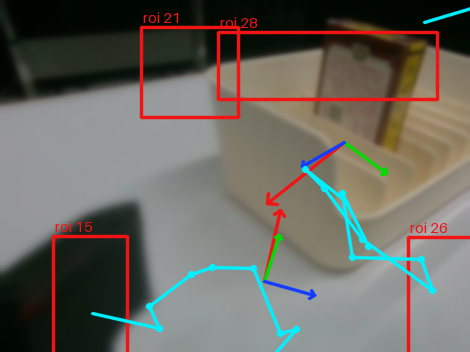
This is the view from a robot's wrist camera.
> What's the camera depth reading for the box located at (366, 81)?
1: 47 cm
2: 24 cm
2
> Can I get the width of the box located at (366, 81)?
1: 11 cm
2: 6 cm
2
